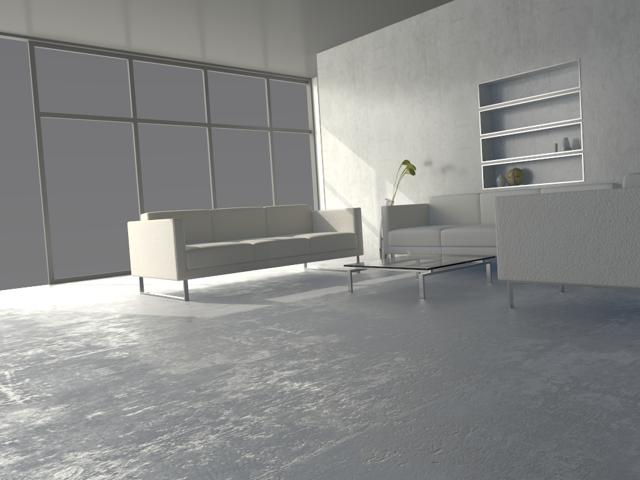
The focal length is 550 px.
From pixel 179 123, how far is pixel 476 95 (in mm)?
3486

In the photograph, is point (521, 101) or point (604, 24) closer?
point (604, 24)

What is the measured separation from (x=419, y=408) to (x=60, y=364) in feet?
5.15

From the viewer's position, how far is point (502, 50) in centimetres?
495

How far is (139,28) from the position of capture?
549 centimetres

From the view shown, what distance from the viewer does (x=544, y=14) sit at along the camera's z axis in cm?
464

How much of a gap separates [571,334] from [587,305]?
2.24 ft

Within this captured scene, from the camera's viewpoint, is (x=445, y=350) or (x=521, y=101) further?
(x=521, y=101)

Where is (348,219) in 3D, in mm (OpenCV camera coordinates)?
(262, -187, 5111)

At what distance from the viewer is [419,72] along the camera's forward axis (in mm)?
5645

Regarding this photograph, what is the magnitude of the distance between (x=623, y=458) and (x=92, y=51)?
624cm

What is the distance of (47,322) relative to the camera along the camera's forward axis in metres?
3.39

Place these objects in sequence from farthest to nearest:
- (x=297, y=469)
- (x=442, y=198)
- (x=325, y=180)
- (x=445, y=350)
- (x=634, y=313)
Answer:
(x=325, y=180)
(x=442, y=198)
(x=634, y=313)
(x=445, y=350)
(x=297, y=469)

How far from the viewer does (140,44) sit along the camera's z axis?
5975mm

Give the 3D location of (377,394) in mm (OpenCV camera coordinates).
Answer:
(176, 476, 1704)

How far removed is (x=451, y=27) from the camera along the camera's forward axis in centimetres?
532

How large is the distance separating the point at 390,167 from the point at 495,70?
1504 mm

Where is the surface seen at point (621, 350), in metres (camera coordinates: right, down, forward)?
(1.09, 0.40, 2.01)

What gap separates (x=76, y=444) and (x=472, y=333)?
163 centimetres

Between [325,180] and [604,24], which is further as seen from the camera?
[325,180]

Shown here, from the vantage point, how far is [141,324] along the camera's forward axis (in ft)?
10.3

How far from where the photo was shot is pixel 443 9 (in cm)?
537

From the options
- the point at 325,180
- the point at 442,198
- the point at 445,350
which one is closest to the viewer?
the point at 445,350
